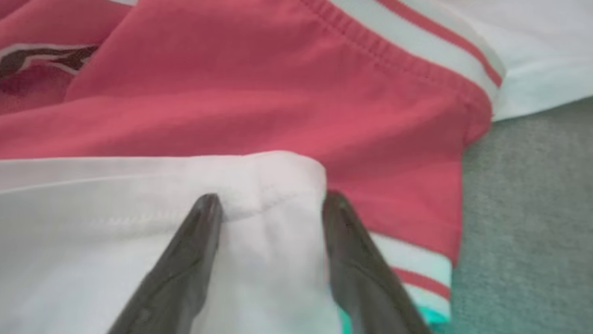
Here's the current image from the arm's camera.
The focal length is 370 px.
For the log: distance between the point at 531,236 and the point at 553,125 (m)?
0.042
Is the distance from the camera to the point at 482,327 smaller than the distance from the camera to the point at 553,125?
yes
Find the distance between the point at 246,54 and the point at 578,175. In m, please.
0.109
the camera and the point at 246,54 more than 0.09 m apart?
yes
